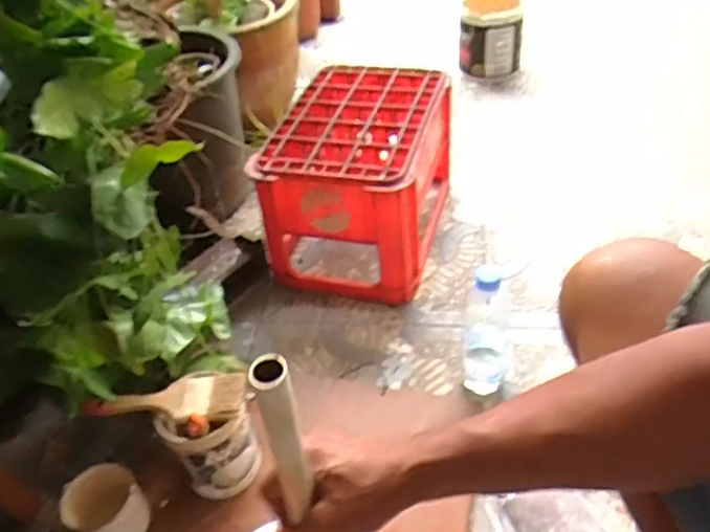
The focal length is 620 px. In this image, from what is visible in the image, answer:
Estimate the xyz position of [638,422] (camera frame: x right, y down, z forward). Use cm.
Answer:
(17.5, 9.7, 38.2)

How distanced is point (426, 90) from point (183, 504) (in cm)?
78.9

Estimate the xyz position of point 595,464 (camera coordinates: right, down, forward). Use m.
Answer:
(0.156, 0.129, 0.402)

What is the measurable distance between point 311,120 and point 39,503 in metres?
0.723

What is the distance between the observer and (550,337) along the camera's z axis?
3.231 feet

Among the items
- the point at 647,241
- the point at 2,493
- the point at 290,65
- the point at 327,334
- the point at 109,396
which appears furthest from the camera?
the point at 290,65

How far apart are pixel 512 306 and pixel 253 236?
560 millimetres

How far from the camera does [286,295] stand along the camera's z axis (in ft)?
3.658

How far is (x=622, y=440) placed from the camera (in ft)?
1.275

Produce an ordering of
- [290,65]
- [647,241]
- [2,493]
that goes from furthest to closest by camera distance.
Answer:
[290,65] > [2,493] > [647,241]

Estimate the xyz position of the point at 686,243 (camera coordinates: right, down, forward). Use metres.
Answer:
(0.571, -0.039, 1.065)

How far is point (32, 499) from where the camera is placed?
85.7 cm

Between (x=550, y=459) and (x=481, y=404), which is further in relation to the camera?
(x=481, y=404)

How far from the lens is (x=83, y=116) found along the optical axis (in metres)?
0.713

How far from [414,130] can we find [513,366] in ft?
1.368

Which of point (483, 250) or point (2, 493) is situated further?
point (483, 250)

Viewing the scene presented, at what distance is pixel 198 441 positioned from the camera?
748 millimetres

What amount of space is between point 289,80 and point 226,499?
40.04 inches

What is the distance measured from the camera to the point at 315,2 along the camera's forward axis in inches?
78.52

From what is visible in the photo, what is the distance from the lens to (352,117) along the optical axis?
113.7 cm

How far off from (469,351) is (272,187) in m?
0.405

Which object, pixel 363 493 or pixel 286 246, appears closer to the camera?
pixel 363 493

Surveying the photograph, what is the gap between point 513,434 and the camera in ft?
1.371
